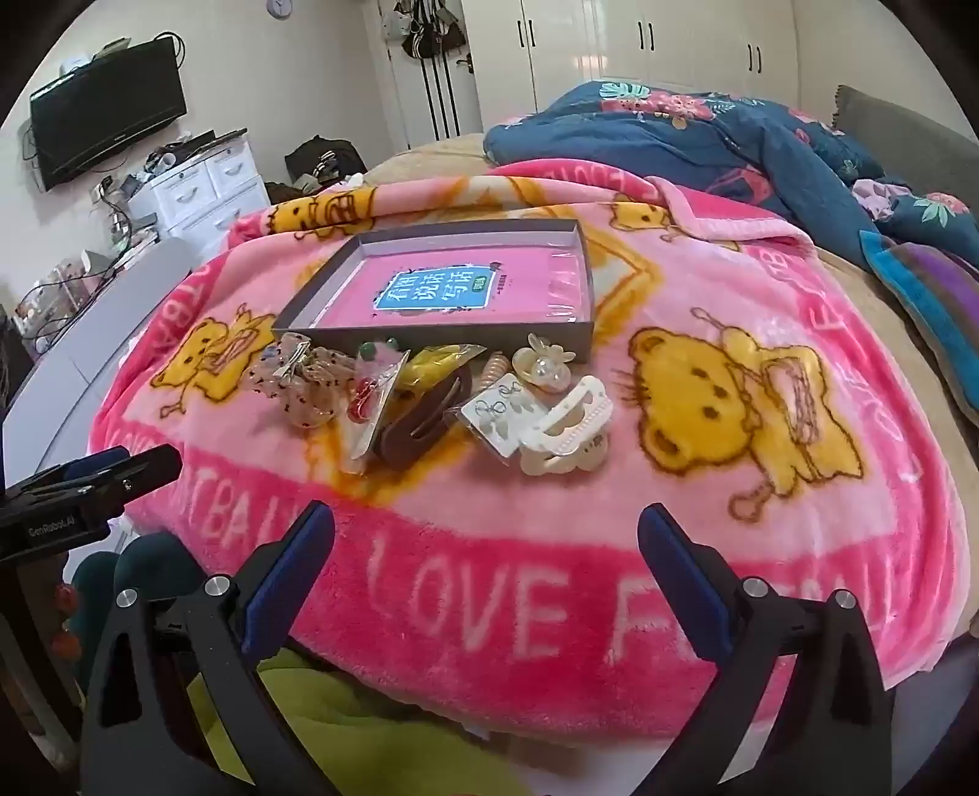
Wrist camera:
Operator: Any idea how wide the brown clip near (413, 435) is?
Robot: The brown clip near (413, 435) is roughly 0.029 metres across.
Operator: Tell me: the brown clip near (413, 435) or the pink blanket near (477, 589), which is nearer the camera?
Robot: Comparing how far the brown clip near (413, 435) and the pink blanket near (477, 589) are from the camera, the nearer is the pink blanket.
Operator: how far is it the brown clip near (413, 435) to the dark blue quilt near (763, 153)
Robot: The real-world distance between the brown clip near (413, 435) and the dark blue quilt near (763, 153) is approximately 0.733 metres.
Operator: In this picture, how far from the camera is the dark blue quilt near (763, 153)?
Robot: The camera is separated from the dark blue quilt near (763, 153) by 0.415 metres.
